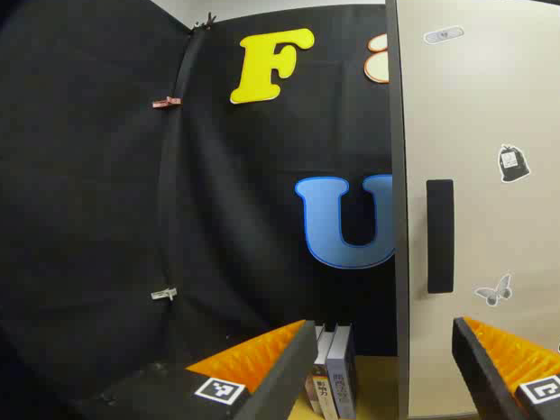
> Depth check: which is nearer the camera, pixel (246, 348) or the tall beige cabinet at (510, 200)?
pixel (246, 348)
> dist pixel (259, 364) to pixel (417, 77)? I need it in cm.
36.5
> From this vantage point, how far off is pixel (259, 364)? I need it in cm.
11.2
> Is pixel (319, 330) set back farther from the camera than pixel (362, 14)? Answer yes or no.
No.
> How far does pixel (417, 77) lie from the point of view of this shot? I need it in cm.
29.2
